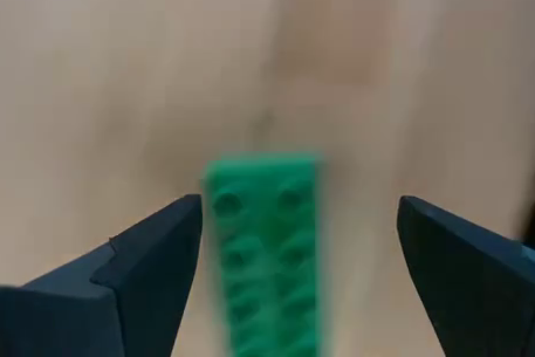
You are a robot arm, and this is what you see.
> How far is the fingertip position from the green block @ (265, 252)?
18 mm.
